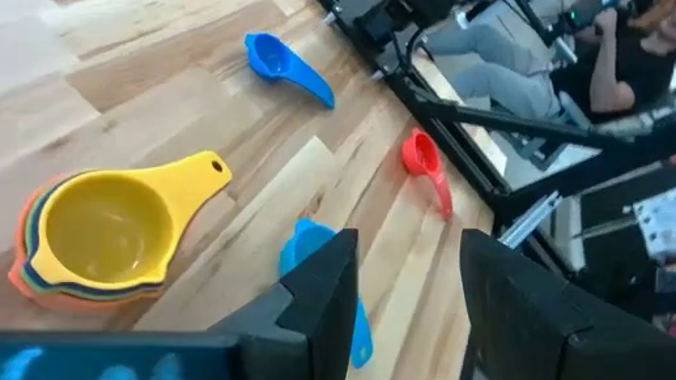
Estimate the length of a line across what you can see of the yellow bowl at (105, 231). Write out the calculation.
Actual size ≈ 7.4 cm
Opposite edges: (122, 170), (142, 285)
Size in pixels = √((142 - 122)² + (285 - 170)²) = 117 px
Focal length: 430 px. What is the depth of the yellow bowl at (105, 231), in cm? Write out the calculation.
Distance = focal length × actual size / size in pixels = 430 × 7.4 / 117 = 27.2 cm
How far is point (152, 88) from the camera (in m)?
0.375
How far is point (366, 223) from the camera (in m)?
0.498
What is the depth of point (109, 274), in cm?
26.4
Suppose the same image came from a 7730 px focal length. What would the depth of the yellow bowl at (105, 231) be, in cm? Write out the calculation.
Distance = focal length × actual size / size in pixels = 7730 × 7.4 / 117 = 488.9 cm
